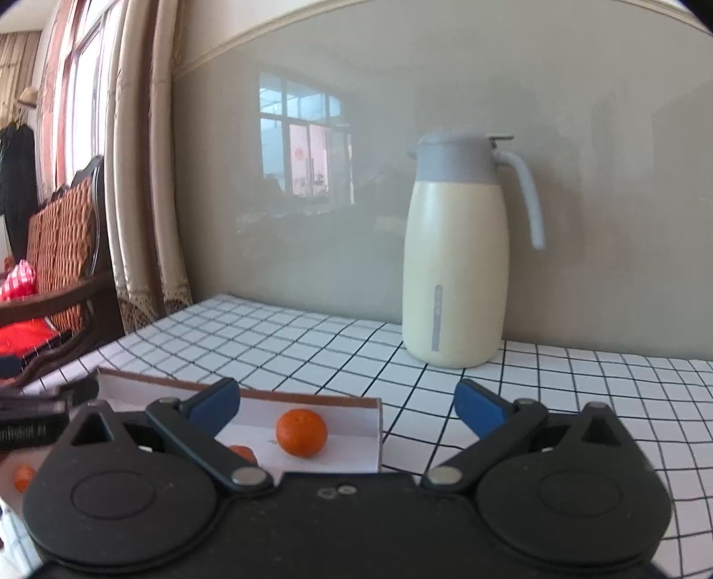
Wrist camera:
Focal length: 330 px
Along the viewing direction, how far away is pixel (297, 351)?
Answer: 44.7 cm
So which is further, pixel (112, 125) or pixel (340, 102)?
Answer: Pixel (112, 125)
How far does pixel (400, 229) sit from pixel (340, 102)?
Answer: 22.8 cm
